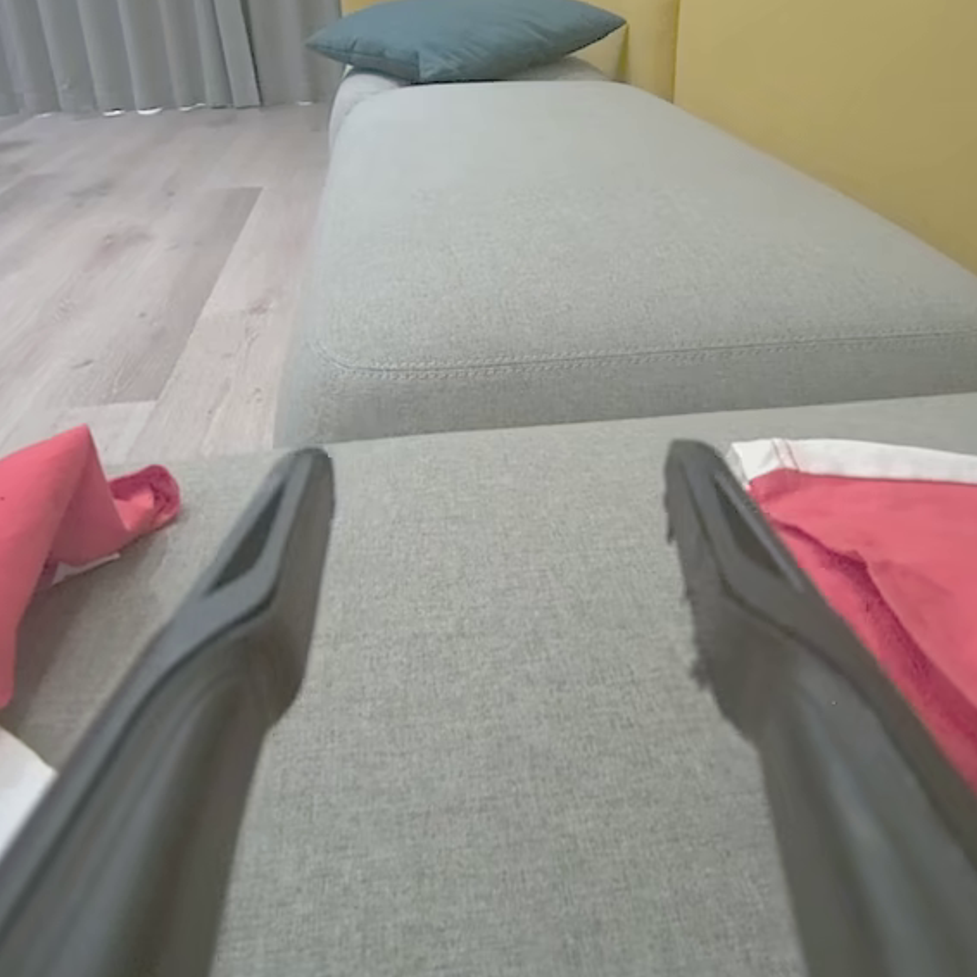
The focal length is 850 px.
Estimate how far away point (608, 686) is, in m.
0.25
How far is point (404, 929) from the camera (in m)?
0.19
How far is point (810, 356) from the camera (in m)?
0.58
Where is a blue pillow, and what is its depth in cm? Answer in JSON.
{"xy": [482, 30], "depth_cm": 156.9}
